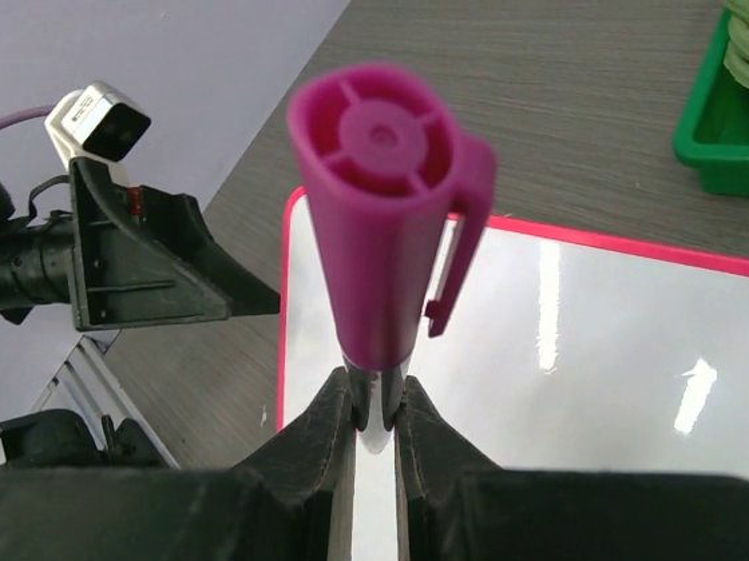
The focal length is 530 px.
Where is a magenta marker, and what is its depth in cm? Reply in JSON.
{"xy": [388, 160], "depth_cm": 5.0}
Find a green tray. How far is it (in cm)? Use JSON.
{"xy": [724, 154], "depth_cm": 32.3}
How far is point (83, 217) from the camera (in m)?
0.296
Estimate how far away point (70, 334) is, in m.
0.748
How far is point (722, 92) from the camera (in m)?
0.354
